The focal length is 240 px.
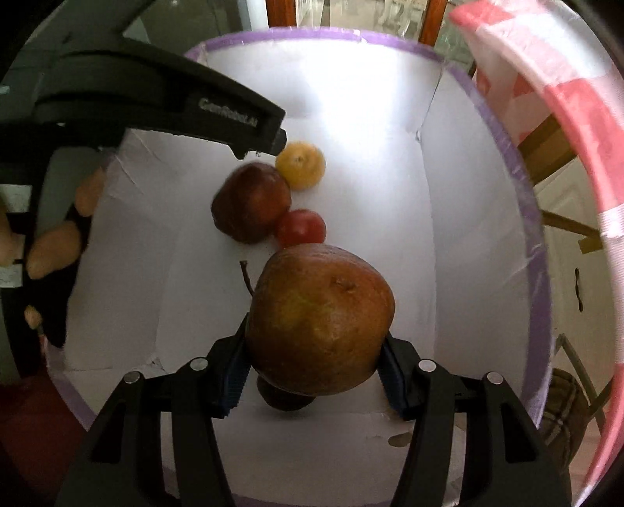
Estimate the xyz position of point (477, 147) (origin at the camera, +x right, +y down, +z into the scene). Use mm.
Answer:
(121, -82, 132)

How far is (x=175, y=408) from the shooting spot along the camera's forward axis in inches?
2.03

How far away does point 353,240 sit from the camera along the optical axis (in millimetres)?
203

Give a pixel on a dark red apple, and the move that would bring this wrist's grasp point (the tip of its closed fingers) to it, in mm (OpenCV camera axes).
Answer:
(251, 206), offset (-45, -73, 34)

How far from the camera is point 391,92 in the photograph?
0.658 ft

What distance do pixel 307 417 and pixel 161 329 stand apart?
0.15 meters

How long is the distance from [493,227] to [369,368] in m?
0.11

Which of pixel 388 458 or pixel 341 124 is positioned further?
pixel 341 124

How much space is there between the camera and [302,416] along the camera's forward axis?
0.488 ft

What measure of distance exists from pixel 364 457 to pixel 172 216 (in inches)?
9.48

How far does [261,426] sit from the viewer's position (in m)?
0.13

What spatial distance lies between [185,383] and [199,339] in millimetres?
129

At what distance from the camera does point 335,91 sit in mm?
214

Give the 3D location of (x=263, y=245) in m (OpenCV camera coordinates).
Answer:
(-0.043, -0.011, 0.201)

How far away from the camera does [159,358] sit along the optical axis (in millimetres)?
171

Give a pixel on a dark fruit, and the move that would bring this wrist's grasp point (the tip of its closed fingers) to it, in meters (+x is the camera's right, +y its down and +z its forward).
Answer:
(286, 397), offset (-0.018, 0.054, 0.007)

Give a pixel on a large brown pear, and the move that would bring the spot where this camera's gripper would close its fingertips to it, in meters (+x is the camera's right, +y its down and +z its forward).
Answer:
(318, 323), offset (0.000, -0.015, -0.051)

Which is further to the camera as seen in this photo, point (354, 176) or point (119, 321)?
point (354, 176)

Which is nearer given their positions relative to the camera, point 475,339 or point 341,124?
point 475,339

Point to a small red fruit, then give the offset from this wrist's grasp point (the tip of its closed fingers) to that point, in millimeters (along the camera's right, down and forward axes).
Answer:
(302, 228), offset (-9, -58, 45)

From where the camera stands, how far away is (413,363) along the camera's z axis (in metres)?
0.08

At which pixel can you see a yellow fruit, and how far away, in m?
(300, 166), 0.184 m
